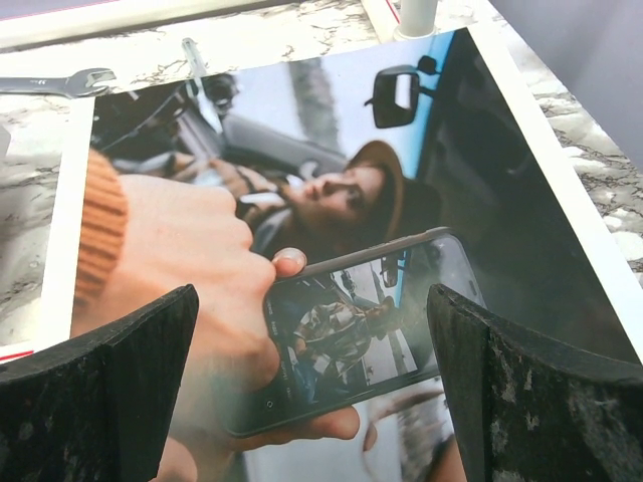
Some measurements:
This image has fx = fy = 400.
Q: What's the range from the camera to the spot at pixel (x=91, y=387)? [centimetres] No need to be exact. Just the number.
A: 8
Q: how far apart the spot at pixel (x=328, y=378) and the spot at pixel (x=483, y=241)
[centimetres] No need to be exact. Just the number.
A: 11
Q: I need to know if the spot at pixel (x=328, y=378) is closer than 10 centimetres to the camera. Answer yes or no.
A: No.
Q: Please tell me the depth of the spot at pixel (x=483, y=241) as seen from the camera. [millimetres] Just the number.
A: 208
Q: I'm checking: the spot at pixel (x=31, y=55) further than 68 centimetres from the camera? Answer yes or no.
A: No.
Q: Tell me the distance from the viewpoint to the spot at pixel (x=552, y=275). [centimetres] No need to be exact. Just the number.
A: 20
